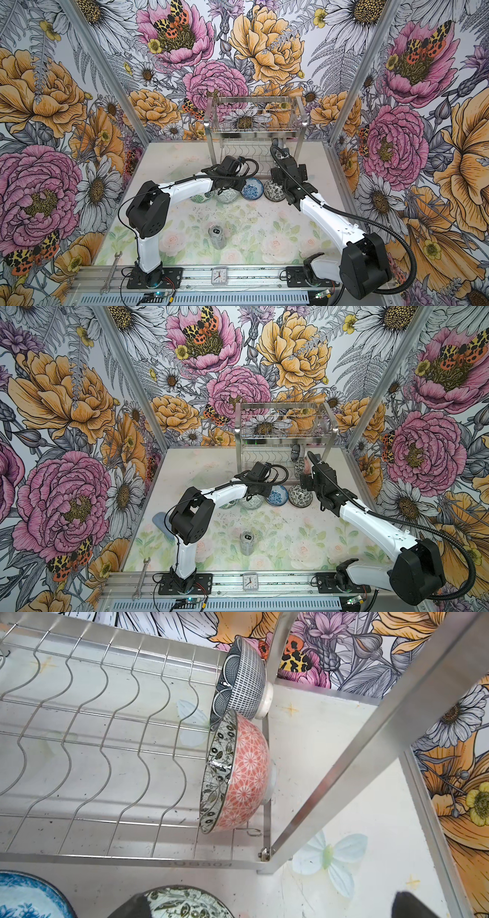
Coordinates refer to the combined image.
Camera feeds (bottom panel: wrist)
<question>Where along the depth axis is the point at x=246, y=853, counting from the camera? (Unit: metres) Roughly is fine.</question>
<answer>Looks like 0.30 m.</answer>
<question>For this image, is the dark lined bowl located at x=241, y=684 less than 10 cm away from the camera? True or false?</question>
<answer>false</answer>
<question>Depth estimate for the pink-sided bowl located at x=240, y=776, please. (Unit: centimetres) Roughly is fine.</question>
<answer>20 cm from the camera.</answer>
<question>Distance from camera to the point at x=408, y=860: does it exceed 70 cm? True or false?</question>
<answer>false</answer>
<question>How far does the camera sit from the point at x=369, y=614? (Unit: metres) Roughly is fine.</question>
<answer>0.39 m or so.</answer>
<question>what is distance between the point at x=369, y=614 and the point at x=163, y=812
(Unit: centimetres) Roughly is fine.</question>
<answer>The distance is about 42 cm.</answer>
